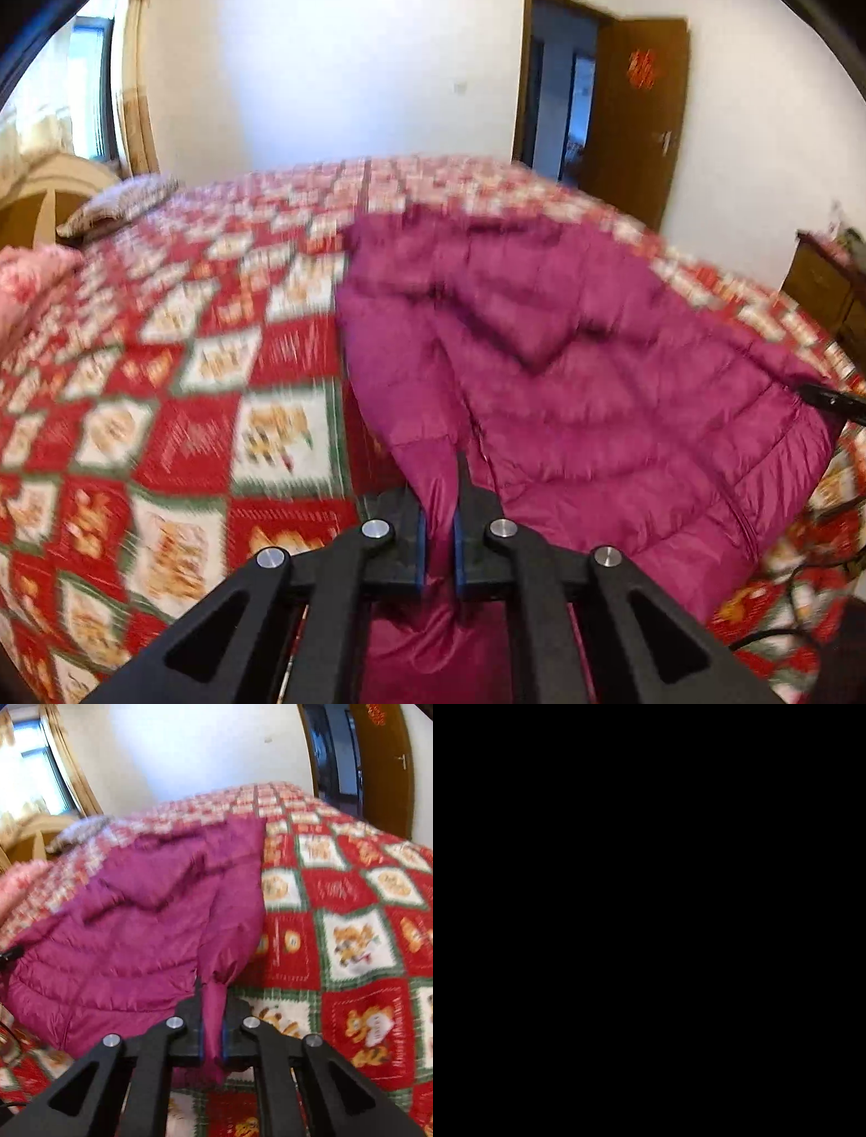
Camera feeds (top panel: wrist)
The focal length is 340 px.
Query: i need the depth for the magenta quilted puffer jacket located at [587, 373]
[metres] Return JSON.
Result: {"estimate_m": 0.253}
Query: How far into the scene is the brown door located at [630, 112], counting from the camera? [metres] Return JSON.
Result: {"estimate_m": 1.763}
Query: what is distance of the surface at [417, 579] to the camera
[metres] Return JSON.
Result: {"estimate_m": 0.062}
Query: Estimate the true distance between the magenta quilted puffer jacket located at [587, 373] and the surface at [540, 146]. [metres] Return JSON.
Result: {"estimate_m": 4.526}
